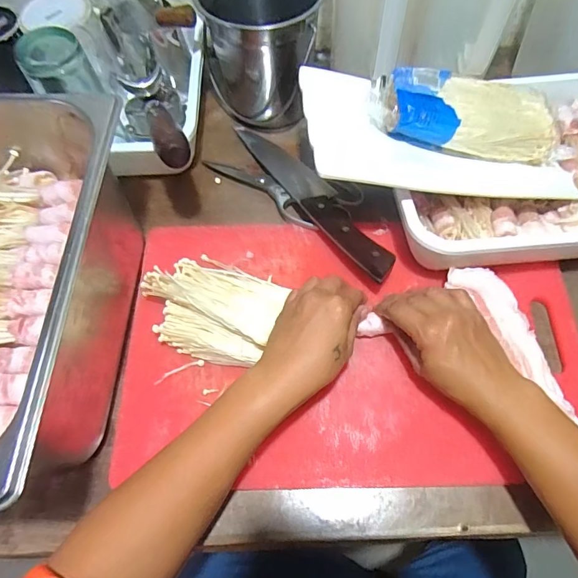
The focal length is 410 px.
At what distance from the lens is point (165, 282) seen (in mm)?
403

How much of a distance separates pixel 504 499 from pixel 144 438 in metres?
0.319

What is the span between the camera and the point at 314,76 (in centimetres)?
44.1

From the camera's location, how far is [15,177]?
1.330 ft

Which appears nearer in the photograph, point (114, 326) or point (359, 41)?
point (114, 326)

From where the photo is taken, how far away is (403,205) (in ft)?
1.286

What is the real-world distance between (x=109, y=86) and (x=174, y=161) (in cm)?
23.2

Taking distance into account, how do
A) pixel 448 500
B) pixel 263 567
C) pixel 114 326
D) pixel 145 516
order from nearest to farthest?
pixel 145 516 → pixel 448 500 → pixel 114 326 → pixel 263 567

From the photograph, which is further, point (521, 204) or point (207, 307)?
point (521, 204)

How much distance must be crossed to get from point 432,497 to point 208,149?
46.1 cm

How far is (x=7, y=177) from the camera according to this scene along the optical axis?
1.320 ft

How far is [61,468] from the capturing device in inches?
13.85

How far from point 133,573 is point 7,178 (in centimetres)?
35.5

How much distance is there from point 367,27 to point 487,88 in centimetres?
13.6

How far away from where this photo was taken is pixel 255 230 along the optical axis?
0.467 metres

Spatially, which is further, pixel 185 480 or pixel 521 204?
pixel 521 204

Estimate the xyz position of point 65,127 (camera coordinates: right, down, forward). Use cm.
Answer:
(-19.4, -13.7, 39.0)

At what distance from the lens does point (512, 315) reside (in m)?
0.377

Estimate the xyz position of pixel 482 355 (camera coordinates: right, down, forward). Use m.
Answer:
(0.150, 0.053, 0.308)

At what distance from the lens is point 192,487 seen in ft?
0.890

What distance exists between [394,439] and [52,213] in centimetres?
36.1

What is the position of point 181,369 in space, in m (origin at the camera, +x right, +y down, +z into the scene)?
(-0.101, 0.079, 0.389)

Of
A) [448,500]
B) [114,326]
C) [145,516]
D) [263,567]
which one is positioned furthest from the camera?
[263,567]
